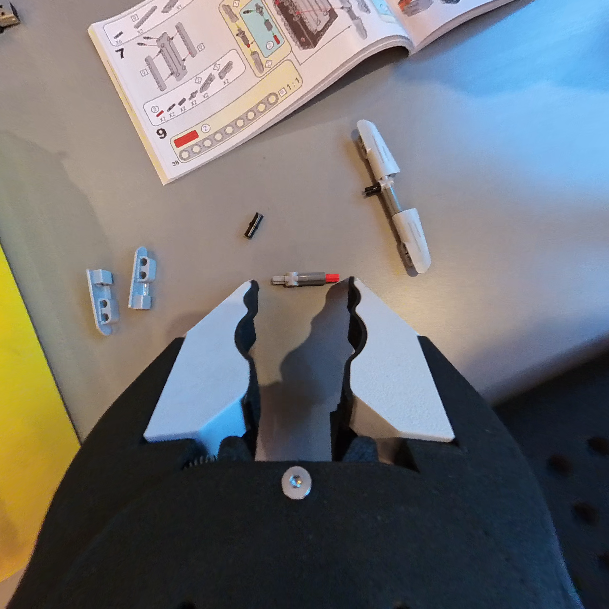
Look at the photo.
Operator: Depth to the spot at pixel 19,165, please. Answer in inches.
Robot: ~6.7 in
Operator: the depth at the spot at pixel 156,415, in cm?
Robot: ~6.7 cm
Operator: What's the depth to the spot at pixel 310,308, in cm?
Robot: ~15.5 cm
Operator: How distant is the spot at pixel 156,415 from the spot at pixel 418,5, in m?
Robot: ~0.259 m
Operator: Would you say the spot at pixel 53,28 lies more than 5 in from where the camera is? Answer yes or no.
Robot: Yes
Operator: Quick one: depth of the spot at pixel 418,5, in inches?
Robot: ~6.3 in
